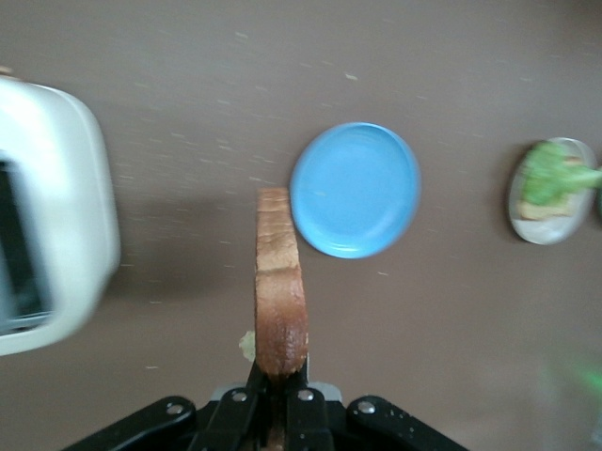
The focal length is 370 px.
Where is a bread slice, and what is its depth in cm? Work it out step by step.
Pixel: (280, 312)
Edge pixels: (255, 284), (302, 282)
Size in the image = sqrt((302 - 255)^2 + (284 - 282)^2) = 47 px
Actual size: about 1.8 cm
Depth = focal length * actual size / size in the image = 370 * 1.8 / 47 = 14.2 cm
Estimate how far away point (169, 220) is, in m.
0.471
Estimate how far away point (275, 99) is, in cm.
47.6
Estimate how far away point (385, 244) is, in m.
0.565
